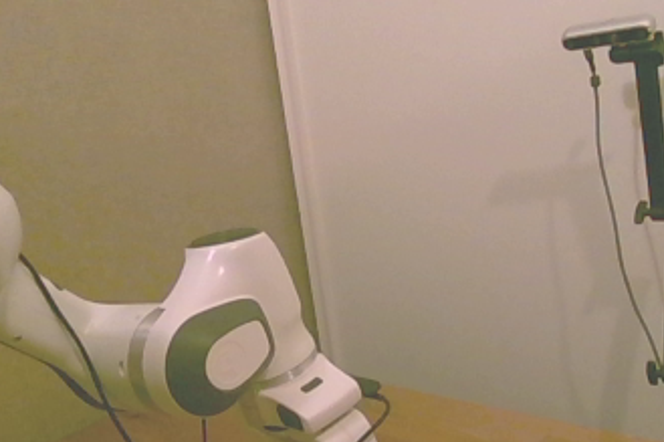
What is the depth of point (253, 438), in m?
0.823
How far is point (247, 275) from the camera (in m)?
0.675
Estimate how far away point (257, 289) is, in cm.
68.1
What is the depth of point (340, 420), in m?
0.698
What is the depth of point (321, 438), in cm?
68.5
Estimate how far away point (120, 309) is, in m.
0.693
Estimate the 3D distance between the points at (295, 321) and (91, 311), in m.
0.178
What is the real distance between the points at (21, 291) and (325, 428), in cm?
27.6
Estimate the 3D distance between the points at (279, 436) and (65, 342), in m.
0.227
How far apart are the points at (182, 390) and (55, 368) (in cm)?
13.8
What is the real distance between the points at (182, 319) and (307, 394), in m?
0.138
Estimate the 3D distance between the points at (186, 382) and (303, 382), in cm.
13.0
